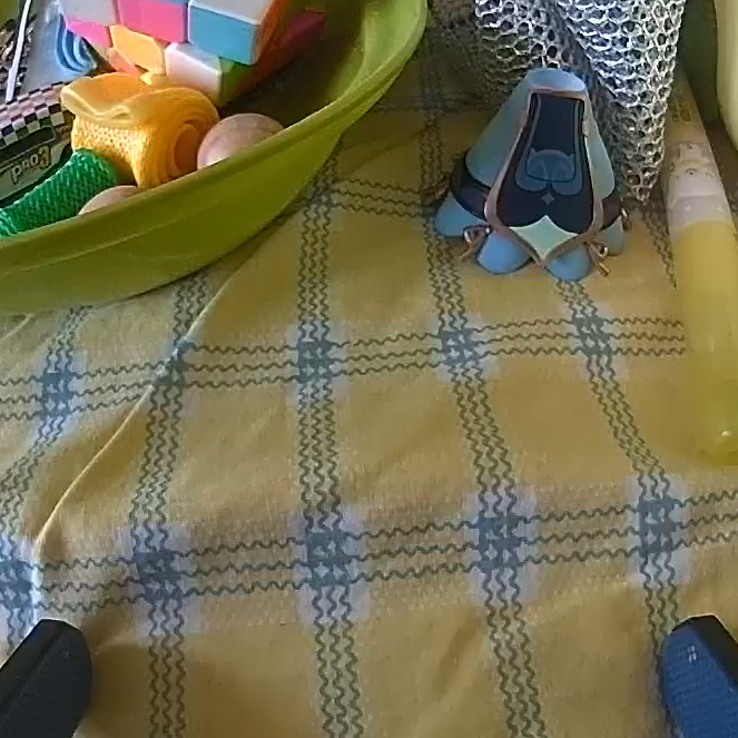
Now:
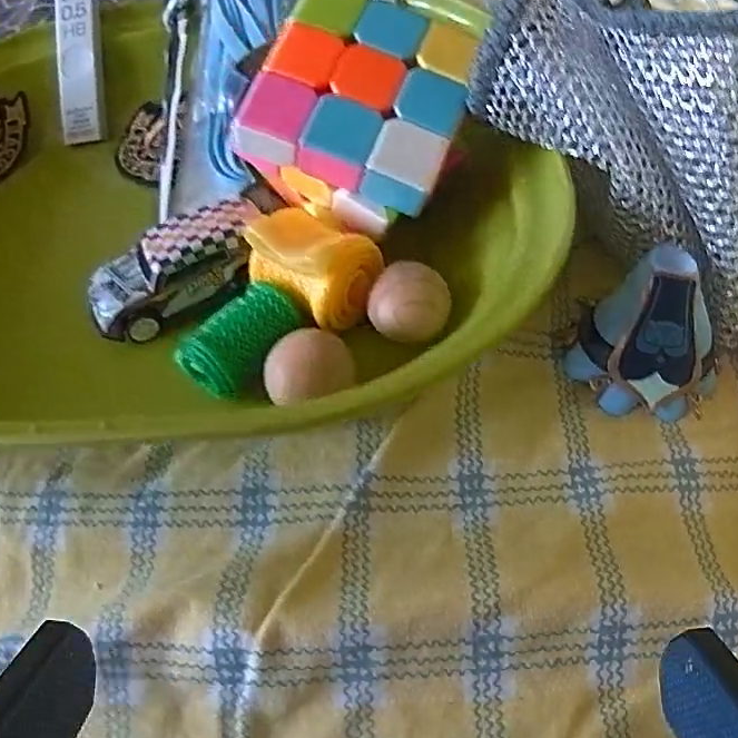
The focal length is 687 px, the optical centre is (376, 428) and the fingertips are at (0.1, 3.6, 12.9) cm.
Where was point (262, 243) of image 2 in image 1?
[79, 103]
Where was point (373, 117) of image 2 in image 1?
out of view
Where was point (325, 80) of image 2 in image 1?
out of view
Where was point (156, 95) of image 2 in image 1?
[15, 9]
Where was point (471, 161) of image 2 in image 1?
[329, 26]
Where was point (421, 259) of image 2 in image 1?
[259, 111]
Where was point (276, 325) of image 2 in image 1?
[88, 188]
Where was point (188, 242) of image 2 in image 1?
[11, 121]
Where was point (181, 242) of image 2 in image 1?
[5, 122]
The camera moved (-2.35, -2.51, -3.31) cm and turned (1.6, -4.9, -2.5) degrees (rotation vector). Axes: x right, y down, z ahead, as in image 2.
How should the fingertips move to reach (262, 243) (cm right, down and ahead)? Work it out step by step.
Match in image 1: (79, 103)
Lens distortion: too large to triangulate
Depth by eye ≈ 18.5 cm
Right of the camera ≈ -3.2 cm
Down from the camera ≈ -5.2 cm
From the fingertips = (right, down, depth) − fingertips = (-3.2, -5.2, 18.5) − (0.1, 3.6, 12.9) = (-3.3, -8.8, 5.6) cm
Is that point where the fingertips would close? no
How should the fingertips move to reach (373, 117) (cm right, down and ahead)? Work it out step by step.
Match in image 1: out of view, so can't triangulate
Depth by eye ≈ 17.1 cm
Right of the camera ≈ -0.1 cm
Down from the camera ≈ -8.3 cm
From the fingertips = (right, down, depth) − fingertips = (-0.1, -8.3, 17.1) − (0.1, 3.6, 12.9) = (-0.2, -11.9, 4.2) cm
Is that point where the fingertips would close? no
